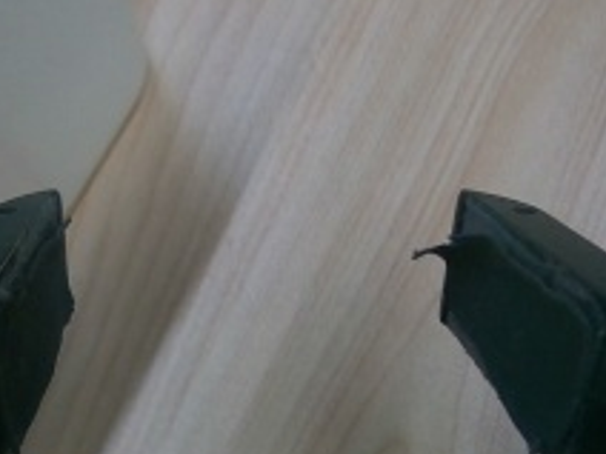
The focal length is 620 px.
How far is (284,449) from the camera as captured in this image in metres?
0.139

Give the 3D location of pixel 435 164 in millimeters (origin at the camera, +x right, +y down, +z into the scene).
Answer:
(32, -16, 162)

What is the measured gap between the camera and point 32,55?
0.125 meters

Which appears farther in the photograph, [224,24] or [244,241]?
[224,24]

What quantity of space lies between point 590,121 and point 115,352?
0.130 meters

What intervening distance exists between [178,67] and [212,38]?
0.013 meters

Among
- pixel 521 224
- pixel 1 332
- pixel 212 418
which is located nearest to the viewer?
pixel 1 332

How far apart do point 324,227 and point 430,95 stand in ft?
0.150

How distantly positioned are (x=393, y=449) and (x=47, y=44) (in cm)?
11.6

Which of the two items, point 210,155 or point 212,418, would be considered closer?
point 212,418

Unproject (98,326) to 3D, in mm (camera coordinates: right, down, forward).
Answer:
(-53, 26, 154)

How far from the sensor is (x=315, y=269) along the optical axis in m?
0.155

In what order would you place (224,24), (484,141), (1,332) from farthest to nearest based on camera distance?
1. (224,24)
2. (484,141)
3. (1,332)

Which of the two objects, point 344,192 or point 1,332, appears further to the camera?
point 344,192

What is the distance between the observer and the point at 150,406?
14.5cm

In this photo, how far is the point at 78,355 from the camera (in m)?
0.151

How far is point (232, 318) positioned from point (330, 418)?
0.108ft

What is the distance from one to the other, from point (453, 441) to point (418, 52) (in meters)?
0.100

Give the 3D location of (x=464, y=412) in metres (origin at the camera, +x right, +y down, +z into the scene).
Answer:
(0.034, 0.040, 0.140)

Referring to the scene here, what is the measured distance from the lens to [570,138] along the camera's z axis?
0.162 metres

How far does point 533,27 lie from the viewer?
6.89 inches

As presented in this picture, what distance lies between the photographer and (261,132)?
0.560 feet

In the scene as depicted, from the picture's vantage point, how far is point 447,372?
0.470ft
